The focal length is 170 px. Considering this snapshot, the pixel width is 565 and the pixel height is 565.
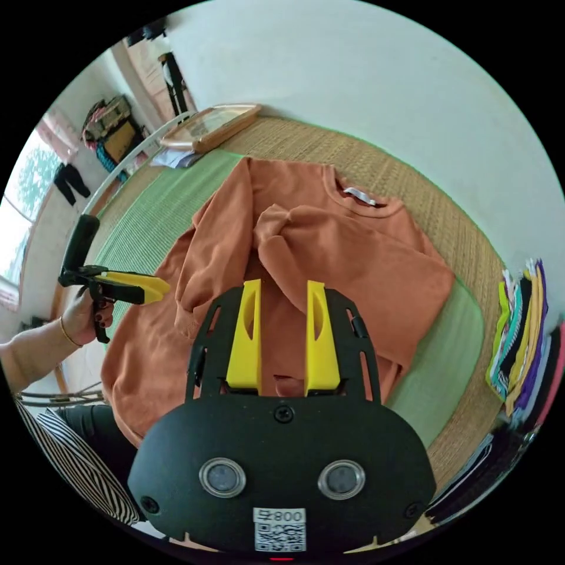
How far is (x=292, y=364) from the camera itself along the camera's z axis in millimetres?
271

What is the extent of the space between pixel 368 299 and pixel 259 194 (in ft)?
1.07

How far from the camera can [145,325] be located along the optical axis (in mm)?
299

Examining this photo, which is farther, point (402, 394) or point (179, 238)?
point (179, 238)

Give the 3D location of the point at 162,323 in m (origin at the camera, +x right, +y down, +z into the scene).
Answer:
(-0.270, 0.081, 0.301)

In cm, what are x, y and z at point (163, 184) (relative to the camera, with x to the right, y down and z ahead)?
(-42.7, -35.7, 41.7)

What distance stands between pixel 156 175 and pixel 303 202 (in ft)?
1.99

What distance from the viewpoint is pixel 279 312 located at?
29.3cm

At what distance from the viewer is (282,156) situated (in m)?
0.39

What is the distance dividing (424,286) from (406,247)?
0.284 ft

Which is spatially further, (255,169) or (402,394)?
(255,169)

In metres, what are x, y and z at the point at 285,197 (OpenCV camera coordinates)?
(0.000, -0.201, 0.342)

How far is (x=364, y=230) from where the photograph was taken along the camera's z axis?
30.6cm

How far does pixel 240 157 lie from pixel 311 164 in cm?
21.9

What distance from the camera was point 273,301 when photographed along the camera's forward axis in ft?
0.96

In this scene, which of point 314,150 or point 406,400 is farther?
point 314,150

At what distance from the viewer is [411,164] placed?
34.3cm

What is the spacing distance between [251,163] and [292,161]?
11.0cm

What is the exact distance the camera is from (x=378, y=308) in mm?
280

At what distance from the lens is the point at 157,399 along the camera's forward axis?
248 millimetres

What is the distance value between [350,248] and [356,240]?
0.071ft
